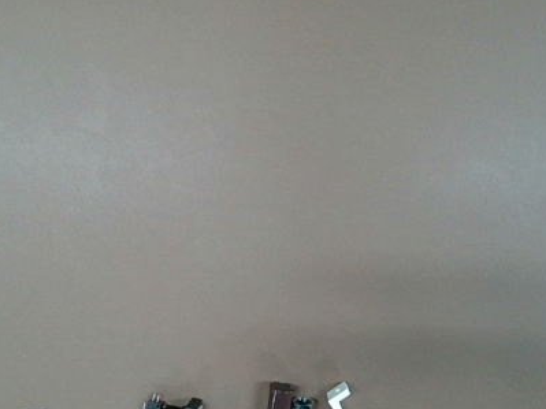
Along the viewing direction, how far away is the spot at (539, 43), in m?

0.615 meters.

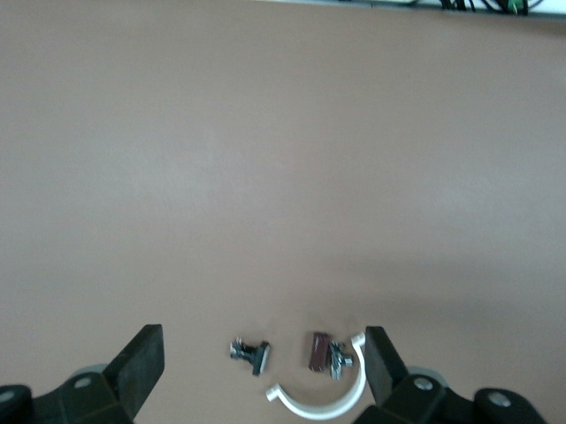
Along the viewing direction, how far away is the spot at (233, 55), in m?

0.599 meters.

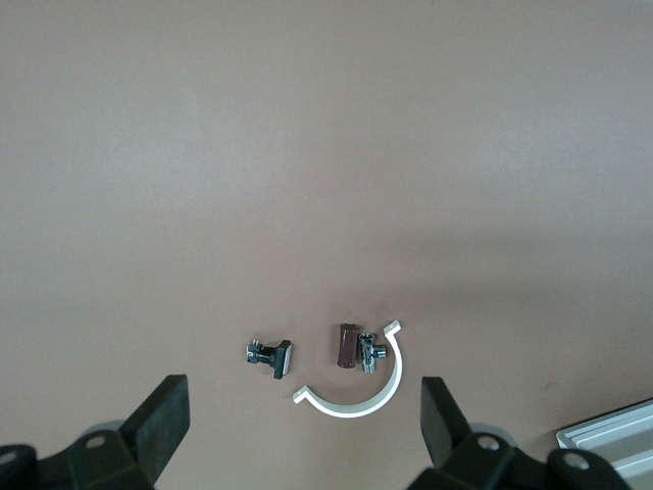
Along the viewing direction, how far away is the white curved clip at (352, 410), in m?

0.611 meters.

